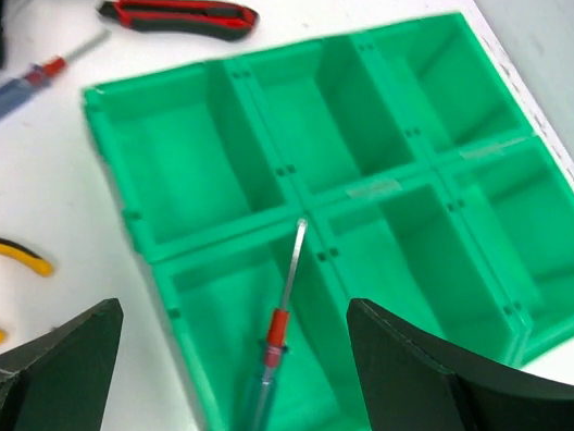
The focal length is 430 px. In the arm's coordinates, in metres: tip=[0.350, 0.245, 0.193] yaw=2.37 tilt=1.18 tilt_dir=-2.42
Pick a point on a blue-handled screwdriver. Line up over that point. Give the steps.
Blue-handled screwdriver: at (17, 90)
Spot straight below the gripper: (198, 349)
Gap right in the picture ≈ -0.155 m
Gap up in the picture ≈ 0.223 m
Picture right, in the arm's axes = (cos(yaw), sin(yaw)) = (cos(2.37), sin(2.37)) = (-0.717, 0.697)
Picture up, in the arm's axes = (-sin(yaw), cos(yaw)) = (-0.697, -0.717)
Move = gap right × picture right + gap up × picture up = -0.155 × (-0.717, 0.697) + 0.223 × (-0.697, -0.717) = (-0.044, -0.268) m
New position = tip + move = (0.350, 0.245) + (-0.044, -0.268) = (0.306, -0.023) m
Length of the move = √((-0.044)² + (-0.268)²) = 0.272 m
Lined up already (within 0.02 m)? 0.272 ≥ 0.02, so no
